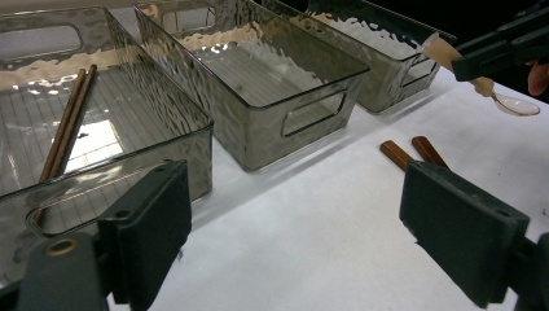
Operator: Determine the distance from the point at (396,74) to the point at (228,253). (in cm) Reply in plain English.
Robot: My estimate is 27.1 cm.
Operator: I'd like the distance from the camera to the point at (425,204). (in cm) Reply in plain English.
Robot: The camera is 8.5 cm from the point at (425,204).
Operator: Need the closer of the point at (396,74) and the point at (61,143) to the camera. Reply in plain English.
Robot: I'd say the point at (61,143).
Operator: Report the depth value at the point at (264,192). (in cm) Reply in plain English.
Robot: Approximately 25.8 cm.
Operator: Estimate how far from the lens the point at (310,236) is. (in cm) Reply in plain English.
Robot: The camera is 23.0 cm from the point at (310,236).
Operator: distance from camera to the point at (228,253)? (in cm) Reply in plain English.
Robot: That's 21.3 cm.
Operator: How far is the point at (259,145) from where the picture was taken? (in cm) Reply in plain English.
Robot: Depth: 25.0 cm.
